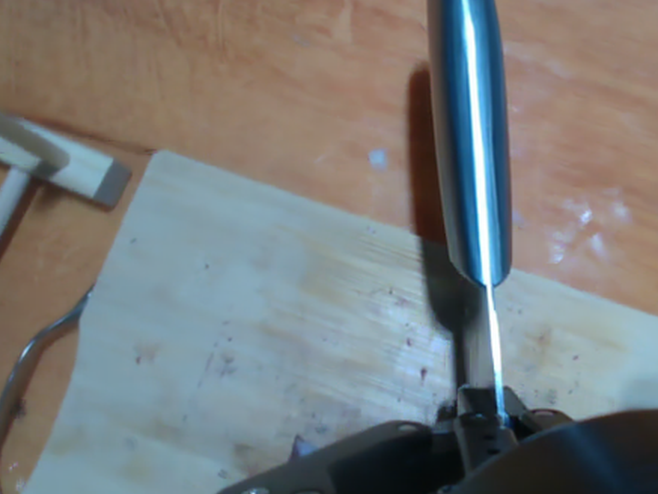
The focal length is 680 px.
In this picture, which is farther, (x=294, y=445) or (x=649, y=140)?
(x=649, y=140)

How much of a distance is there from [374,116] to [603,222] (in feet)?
0.363

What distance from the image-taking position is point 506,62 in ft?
1.005

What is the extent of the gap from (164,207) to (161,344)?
57mm

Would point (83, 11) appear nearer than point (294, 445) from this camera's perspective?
No

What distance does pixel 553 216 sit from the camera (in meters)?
0.290

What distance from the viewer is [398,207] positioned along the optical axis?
297 millimetres

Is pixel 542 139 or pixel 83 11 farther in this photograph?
pixel 83 11

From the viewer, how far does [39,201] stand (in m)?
0.314

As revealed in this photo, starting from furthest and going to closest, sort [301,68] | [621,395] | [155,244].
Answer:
[301,68] → [155,244] → [621,395]

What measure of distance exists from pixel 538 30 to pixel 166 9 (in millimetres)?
174

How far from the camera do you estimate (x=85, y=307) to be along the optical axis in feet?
0.935

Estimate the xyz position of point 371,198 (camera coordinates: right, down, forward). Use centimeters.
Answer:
(1.9, -2.2, 30.0)

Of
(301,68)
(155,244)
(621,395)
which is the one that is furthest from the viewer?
(301,68)

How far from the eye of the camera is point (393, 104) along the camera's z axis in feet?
1.009

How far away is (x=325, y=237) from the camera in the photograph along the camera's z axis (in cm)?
28.2

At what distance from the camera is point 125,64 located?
32.5 cm

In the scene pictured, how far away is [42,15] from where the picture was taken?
1.094 ft

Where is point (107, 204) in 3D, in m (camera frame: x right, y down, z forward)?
(-0.096, -0.019, 0.305)

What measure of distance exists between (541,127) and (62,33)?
227 mm

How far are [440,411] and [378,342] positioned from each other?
3.6 cm

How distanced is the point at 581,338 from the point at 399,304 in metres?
0.073

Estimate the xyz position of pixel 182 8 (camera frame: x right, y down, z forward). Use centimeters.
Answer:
(-6.9, -11.3, 32.8)
